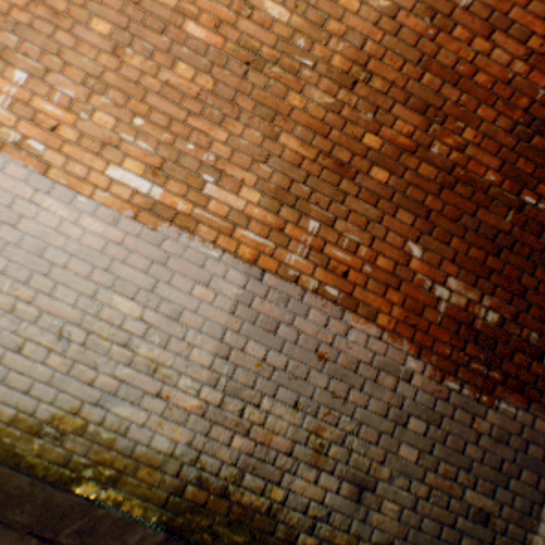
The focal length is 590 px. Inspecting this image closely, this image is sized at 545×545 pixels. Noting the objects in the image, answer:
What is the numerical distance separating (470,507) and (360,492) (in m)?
0.82

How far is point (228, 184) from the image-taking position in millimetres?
3965

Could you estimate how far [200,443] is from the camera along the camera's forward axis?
382 centimetres

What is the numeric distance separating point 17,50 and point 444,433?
387cm

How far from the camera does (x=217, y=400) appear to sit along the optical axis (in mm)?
3874

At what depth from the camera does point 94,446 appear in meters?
3.64

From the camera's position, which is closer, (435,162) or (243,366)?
(243,366)

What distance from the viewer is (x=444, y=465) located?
4.28m

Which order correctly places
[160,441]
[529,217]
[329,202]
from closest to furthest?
1. [160,441]
2. [329,202]
3. [529,217]

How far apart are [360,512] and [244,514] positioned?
77 centimetres

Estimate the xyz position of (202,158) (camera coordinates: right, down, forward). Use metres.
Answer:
(-0.48, -0.79, 3.92)

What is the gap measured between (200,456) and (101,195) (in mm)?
1745

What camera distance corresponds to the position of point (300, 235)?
13.4 ft

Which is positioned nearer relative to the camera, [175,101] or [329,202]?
[175,101]

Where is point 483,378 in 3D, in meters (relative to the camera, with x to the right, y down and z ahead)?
(1.51, 0.73, 4.42)

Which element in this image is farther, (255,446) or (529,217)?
(529,217)

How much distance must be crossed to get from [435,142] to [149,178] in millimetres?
2054

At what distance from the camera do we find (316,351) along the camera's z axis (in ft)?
13.4

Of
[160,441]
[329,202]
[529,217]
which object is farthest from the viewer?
[529,217]

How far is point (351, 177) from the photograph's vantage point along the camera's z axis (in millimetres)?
4158

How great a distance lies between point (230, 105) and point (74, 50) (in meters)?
1.10

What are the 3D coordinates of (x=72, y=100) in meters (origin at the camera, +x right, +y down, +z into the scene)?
(-1.32, -1.14, 3.70)

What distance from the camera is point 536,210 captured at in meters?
4.41
